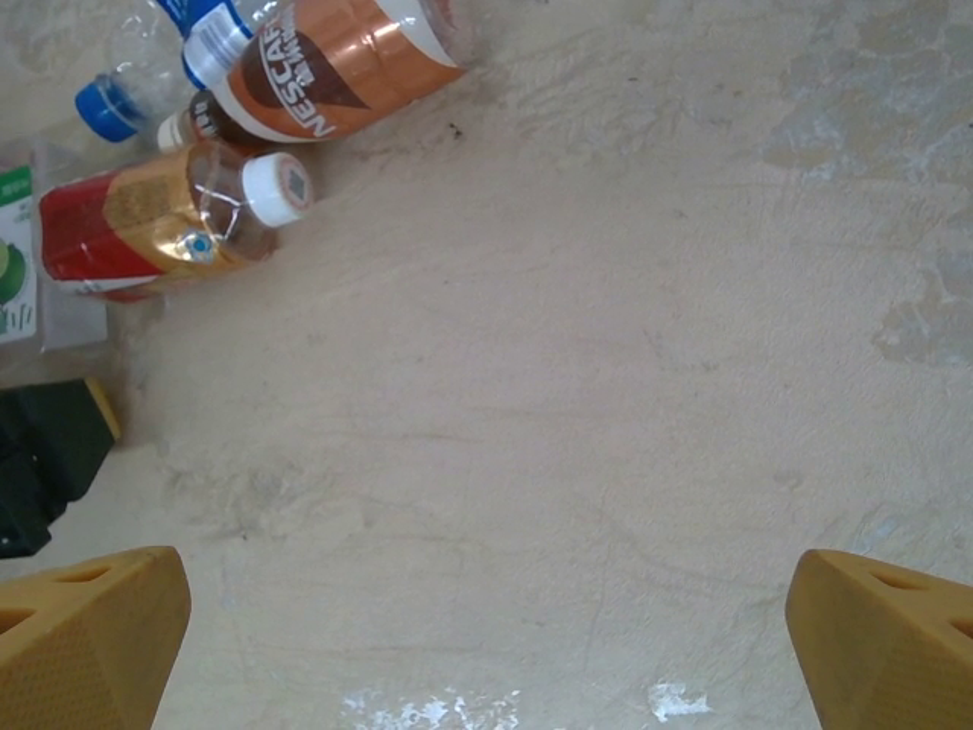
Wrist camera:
Input: Of the blue cap at (102,105) and the white cap at (278,189), which is farther away from the fingertips on the gripper?
Output: the blue cap
Input: Up or down in the image: which way must the blue cap at (102,105) move to reach the bottle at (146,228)?
Output: down
Input: Please indicate whether the bottle is to the left or right of the robot's gripper in the image.
Output: left
